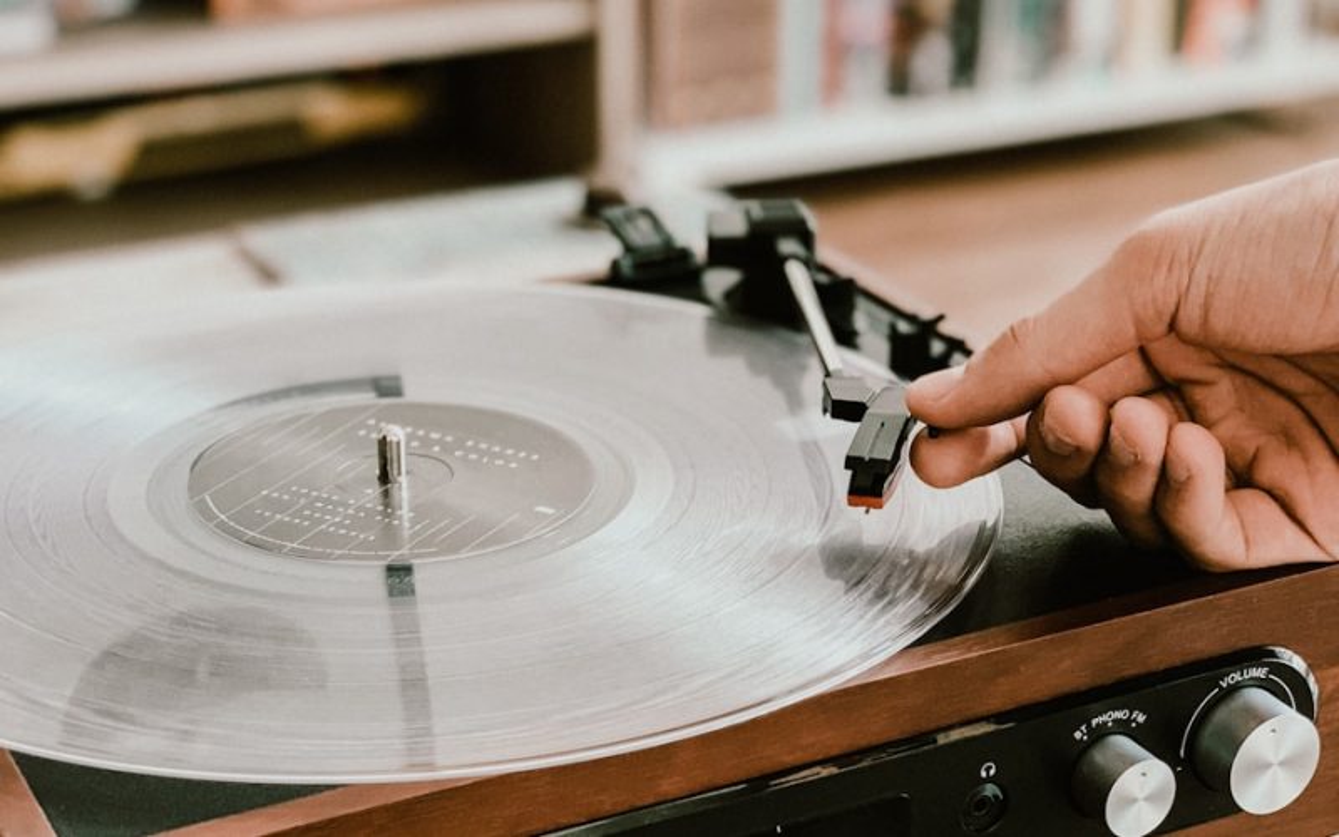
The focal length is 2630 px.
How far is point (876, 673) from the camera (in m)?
0.55
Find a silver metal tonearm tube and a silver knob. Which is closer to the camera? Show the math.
Silver metal tonearm tube: pixel (814, 315), depth ≈ 67.3 cm
Silver knob: pixel (1256, 750), depth ≈ 58.1 cm
Compare the depths: 58.1 < 67.3
Closer to the camera: silver knob
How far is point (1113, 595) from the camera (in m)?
0.58
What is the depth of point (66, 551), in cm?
58.0
